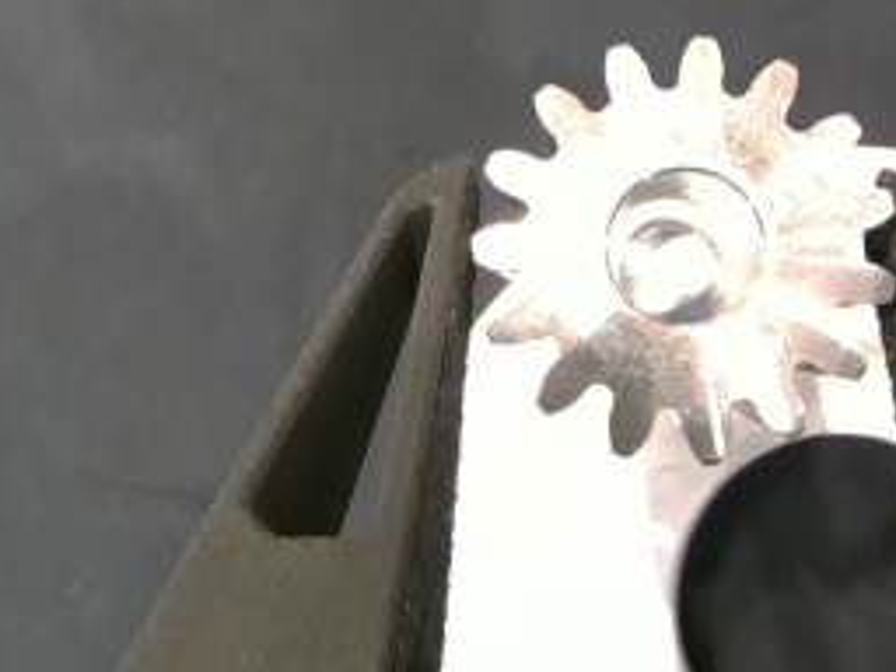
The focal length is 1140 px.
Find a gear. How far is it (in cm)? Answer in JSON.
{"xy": [698, 285], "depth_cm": 11.2}
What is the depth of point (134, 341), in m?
0.188
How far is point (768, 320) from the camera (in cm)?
10.5
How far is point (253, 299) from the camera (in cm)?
18.8
